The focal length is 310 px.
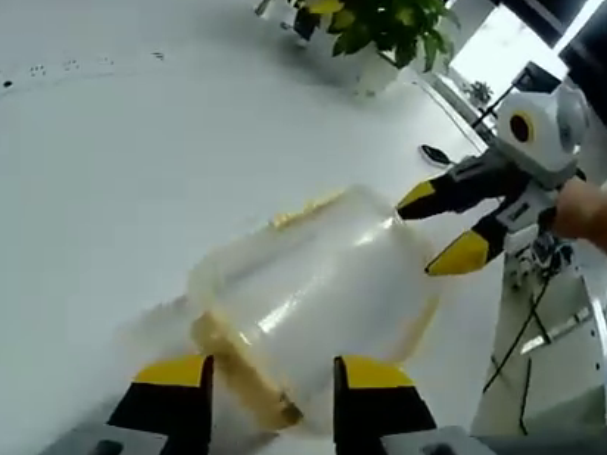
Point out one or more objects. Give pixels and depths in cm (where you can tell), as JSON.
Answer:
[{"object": "clear container", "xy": [317, 296]}, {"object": "yellow latch", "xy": [245, 373], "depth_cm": 12.1}]

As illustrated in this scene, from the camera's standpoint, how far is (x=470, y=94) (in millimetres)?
3302

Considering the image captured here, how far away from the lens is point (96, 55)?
0.280 meters

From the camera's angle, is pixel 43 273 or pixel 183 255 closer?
pixel 43 273

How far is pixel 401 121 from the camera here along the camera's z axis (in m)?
0.692

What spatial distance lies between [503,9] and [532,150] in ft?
18.790

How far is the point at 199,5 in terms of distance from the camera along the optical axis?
546mm

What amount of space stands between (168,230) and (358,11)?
0.507 m

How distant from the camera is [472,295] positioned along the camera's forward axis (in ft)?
1.330

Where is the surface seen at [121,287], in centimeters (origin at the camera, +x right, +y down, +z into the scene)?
(-11.5, 4.0, 17.2)

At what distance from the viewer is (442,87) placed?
2874 millimetres

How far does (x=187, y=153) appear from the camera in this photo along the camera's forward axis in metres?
0.270

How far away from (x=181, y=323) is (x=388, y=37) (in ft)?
1.900

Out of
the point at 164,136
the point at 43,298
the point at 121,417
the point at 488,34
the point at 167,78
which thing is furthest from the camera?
the point at 488,34

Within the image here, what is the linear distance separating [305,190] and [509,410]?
2.386m

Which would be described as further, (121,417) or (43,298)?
(43,298)

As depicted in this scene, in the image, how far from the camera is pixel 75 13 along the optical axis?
0.308 metres

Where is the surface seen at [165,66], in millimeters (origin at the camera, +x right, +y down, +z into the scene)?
(-174, -206, 334)
